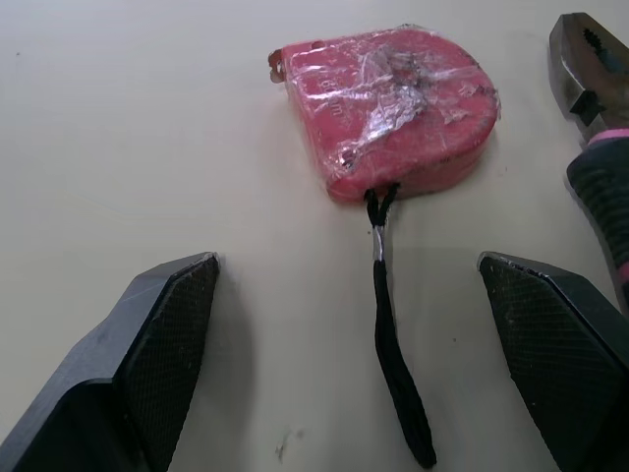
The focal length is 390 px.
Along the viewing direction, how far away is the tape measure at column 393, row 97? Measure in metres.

0.106 m from the camera.

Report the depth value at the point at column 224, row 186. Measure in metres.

Depth: 0.112 m.

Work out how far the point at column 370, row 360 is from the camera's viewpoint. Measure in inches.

3.5 in or so.

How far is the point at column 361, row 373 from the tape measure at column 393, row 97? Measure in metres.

Close to 0.073 m.

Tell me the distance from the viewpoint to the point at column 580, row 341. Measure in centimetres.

6.4 cm from the camera.

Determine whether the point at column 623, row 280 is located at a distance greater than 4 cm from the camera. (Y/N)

Y.

